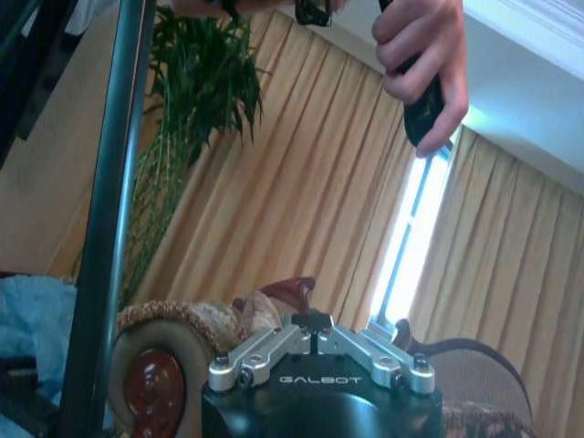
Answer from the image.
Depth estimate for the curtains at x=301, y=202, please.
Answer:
approximately 237.8 cm
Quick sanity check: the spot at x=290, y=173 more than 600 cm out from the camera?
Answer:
no
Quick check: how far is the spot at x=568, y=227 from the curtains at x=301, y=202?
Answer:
approximately 233.3 cm
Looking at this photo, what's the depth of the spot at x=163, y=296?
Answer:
approximately 205.7 cm
